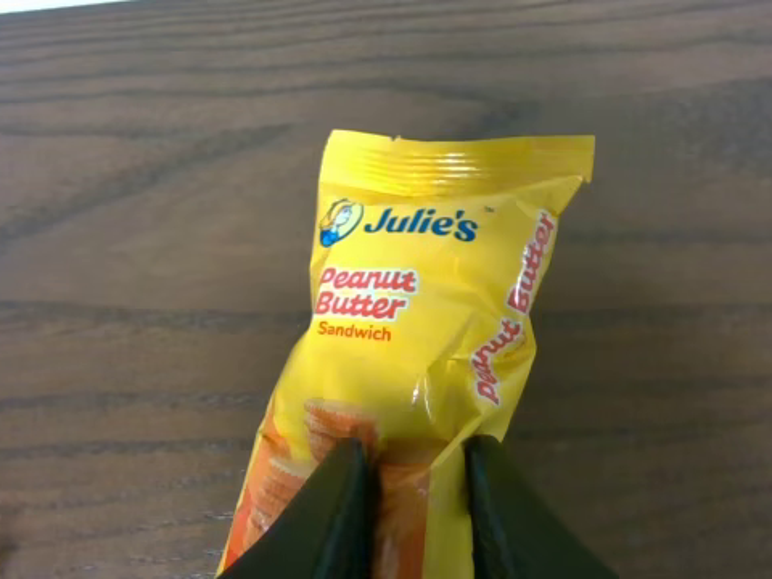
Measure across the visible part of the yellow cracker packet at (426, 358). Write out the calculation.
True span: about 4.0 cm
Endpoints: (310, 329), (523, 383)
Apparent span = sqrt((523 - 310)^2 + (383 - 329)^2) = 220 px
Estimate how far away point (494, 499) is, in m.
0.071
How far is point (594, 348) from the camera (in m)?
0.125
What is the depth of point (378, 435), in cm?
8.4
